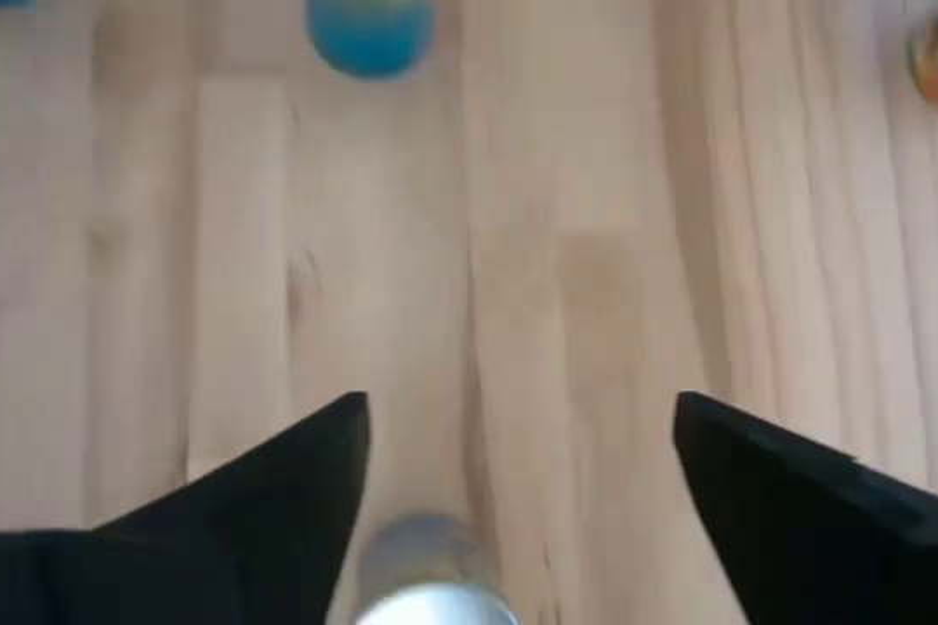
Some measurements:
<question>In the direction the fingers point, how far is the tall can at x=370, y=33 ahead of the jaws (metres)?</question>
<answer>0.192 m.</answer>
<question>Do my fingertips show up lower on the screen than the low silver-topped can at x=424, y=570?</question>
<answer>No.</answer>
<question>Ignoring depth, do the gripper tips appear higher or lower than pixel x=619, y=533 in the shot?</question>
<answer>Higher.</answer>
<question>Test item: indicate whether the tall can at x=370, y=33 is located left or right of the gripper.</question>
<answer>Left.</answer>
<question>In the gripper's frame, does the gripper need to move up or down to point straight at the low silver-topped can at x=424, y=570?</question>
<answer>Down.</answer>
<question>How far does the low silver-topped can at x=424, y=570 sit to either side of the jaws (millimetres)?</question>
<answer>29 mm left.</answer>
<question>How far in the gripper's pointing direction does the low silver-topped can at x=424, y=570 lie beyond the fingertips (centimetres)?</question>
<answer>5.4 cm.</answer>
